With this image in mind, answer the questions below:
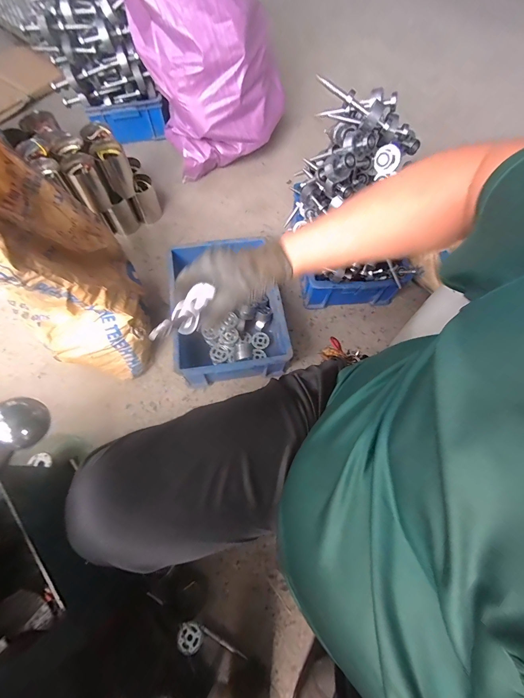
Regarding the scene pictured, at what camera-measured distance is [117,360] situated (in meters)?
0.816

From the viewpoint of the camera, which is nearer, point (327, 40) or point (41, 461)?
point (41, 461)

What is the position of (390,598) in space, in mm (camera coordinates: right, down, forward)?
(100, 194, 235)

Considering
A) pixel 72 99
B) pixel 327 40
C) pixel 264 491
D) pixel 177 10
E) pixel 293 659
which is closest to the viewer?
pixel 264 491

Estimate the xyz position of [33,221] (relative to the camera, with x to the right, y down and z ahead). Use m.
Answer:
(-0.467, -0.261, 0.619)

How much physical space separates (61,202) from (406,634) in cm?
89.2

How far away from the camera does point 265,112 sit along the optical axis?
1086 mm

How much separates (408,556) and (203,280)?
13.60 inches

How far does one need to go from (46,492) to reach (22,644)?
0.261 m

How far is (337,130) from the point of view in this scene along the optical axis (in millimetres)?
657

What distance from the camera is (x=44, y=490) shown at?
0.597m

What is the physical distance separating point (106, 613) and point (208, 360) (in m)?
0.544

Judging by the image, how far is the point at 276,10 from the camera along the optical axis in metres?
1.537

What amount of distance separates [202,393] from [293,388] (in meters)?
0.460

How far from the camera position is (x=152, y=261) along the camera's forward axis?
40.09 inches

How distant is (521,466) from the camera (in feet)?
0.503

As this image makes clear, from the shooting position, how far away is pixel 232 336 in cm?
86.5

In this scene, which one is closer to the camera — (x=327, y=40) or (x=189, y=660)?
(x=189, y=660)

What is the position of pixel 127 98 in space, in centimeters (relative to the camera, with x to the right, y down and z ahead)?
(-49.9, -93.5, 113.0)

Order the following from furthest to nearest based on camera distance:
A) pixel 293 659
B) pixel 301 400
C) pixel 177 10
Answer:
pixel 177 10, pixel 293 659, pixel 301 400

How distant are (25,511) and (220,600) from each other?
0.443 m

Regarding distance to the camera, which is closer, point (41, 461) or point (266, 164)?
point (41, 461)

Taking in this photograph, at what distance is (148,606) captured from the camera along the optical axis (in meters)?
0.636
